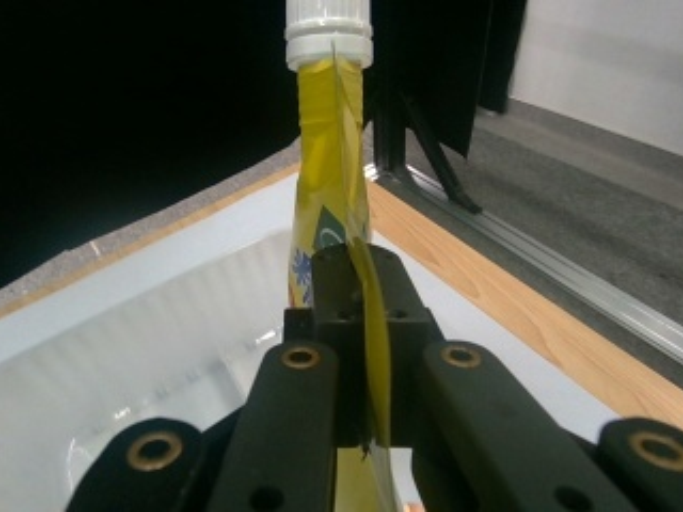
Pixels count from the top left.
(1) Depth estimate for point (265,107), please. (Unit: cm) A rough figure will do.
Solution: That's 139 centimeters.
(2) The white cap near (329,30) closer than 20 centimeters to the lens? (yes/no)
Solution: yes
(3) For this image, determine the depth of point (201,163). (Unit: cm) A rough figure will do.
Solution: Approximately 137 centimeters.
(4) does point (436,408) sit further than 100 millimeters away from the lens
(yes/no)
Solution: no
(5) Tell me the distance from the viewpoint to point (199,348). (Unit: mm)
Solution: About 343 millimeters from the camera.
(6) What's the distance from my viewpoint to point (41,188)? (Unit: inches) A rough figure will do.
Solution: It's roughly 44 inches from the lens.
